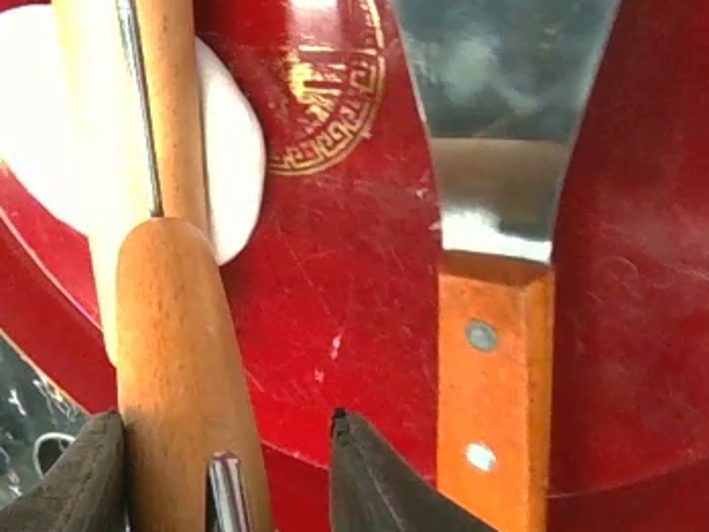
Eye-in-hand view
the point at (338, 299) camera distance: 237 millimeters
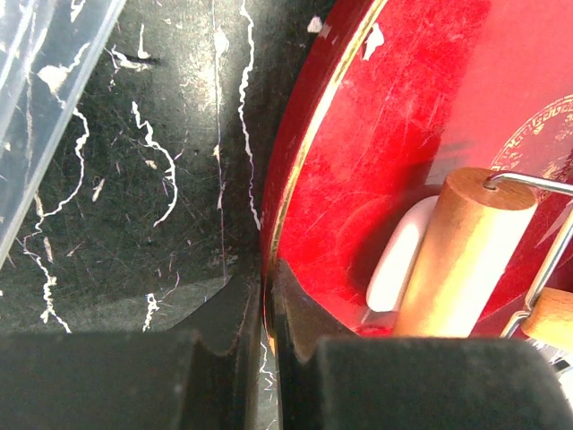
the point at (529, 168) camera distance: 183 millimeters
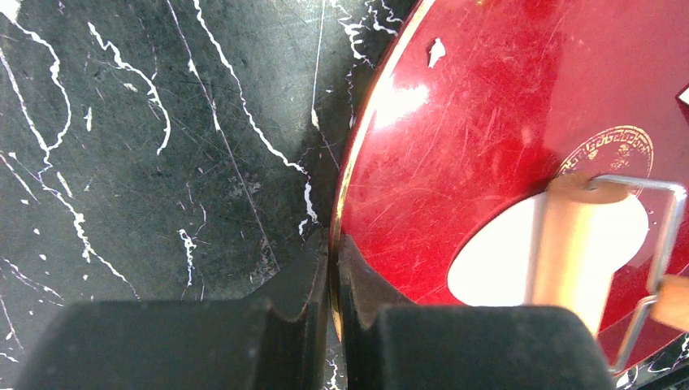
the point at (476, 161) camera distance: 148 millimeters
